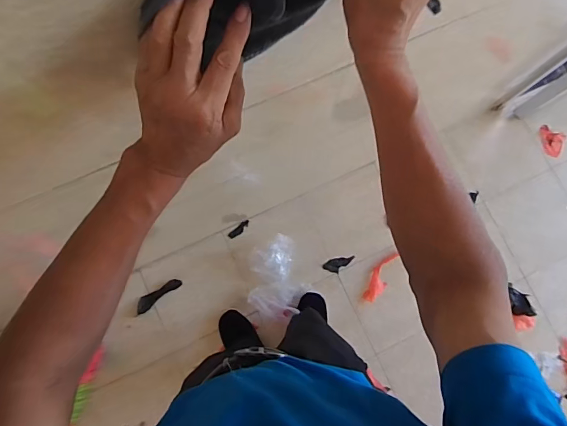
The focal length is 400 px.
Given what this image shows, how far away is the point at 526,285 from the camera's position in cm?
130.4

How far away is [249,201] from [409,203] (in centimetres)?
98.8

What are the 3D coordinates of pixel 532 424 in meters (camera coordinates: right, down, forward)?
(0.144, 0.123, 0.233)

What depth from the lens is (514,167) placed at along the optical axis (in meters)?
1.370

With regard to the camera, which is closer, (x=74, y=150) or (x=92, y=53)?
(x=92, y=53)

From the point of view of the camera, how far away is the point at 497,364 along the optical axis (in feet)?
0.860

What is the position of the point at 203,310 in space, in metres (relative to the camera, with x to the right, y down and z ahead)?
(-0.242, 0.295, 1.220)

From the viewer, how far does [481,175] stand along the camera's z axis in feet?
4.552

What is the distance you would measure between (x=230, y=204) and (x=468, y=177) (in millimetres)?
817

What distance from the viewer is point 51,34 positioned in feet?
0.929

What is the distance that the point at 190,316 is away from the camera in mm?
1213

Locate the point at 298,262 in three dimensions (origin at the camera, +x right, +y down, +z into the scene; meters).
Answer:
(0.049, 0.160, 1.319)

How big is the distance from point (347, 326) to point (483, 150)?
77.0cm

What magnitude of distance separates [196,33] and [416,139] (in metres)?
0.188

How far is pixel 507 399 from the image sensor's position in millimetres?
241

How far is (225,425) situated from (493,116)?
148.9cm

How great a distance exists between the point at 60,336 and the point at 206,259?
961 millimetres

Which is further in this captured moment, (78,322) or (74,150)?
(74,150)

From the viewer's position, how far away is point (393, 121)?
33.2 cm

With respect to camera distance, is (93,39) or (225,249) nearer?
(93,39)

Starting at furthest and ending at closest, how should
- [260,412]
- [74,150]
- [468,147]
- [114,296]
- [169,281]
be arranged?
[468,147], [169,281], [74,150], [114,296], [260,412]

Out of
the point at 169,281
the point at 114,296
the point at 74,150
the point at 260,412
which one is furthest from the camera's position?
the point at 169,281

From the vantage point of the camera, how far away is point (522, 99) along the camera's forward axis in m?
1.409
